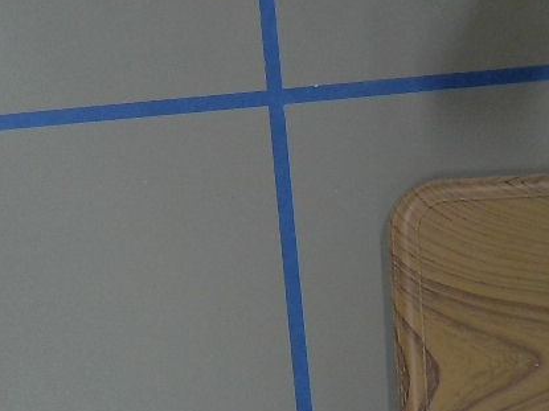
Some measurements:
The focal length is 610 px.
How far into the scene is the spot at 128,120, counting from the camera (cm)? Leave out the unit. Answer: 39.5
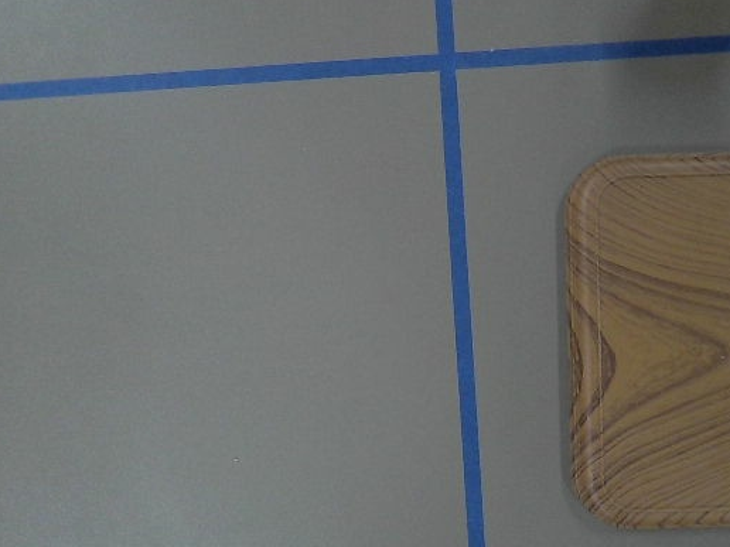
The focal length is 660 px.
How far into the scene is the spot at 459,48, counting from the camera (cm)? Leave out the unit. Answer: 39.3
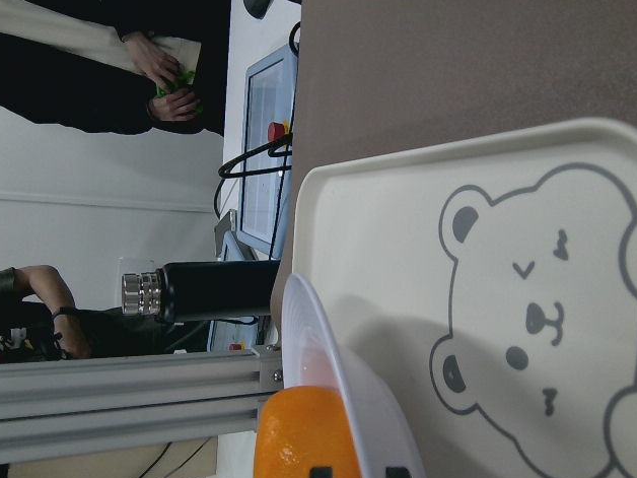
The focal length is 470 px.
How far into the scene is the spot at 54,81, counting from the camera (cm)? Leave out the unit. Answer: 114.6
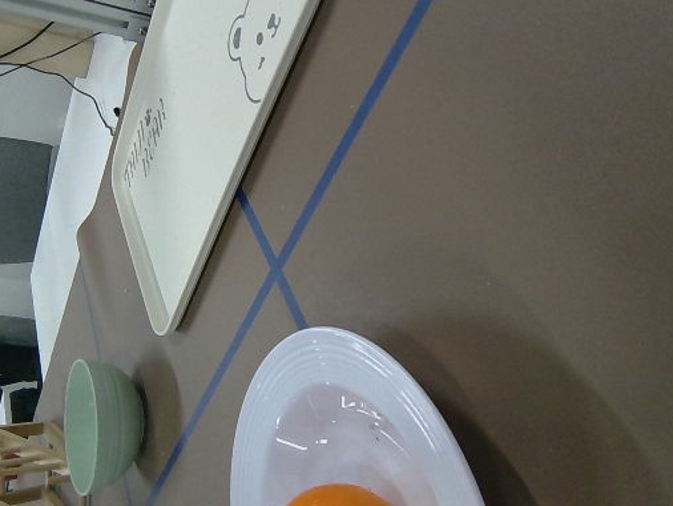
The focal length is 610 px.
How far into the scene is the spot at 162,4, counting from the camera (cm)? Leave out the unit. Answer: 60.3
